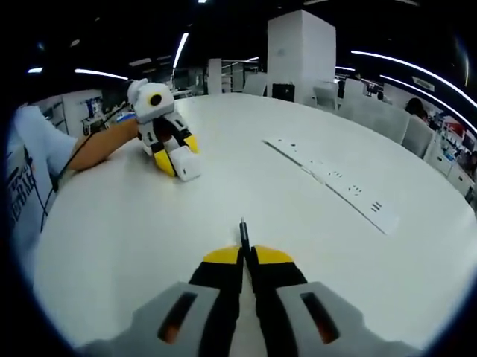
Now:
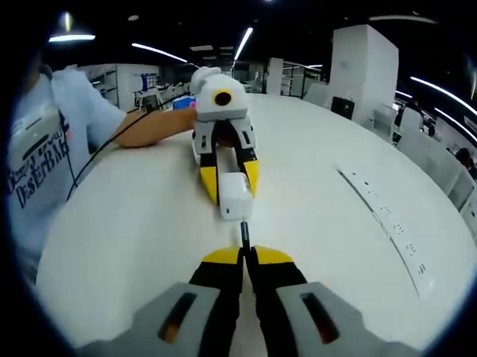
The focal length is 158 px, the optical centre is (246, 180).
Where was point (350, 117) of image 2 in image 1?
[292, 100]
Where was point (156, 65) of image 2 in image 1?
[98, 89]
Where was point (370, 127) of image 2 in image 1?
[313, 104]
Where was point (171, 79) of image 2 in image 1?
[115, 100]
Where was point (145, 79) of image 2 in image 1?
[90, 105]
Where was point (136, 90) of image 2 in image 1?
[83, 118]
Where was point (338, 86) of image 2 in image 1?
[277, 73]
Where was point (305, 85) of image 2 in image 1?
[245, 79]
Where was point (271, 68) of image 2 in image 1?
[210, 69]
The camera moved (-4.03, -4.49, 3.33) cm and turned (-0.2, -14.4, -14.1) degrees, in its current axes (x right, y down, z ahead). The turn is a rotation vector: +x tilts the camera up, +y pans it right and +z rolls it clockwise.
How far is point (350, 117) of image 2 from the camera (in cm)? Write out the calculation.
Same point in image 1: (292, 100)
Lens distortion: too large to triangulate
Estimated depth ≈ 209.7 cm
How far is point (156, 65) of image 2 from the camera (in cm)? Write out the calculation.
Same point in image 1: (98, 89)
Lens distortion: too large to triangulate
Estimated depth ≈ 422.7 cm
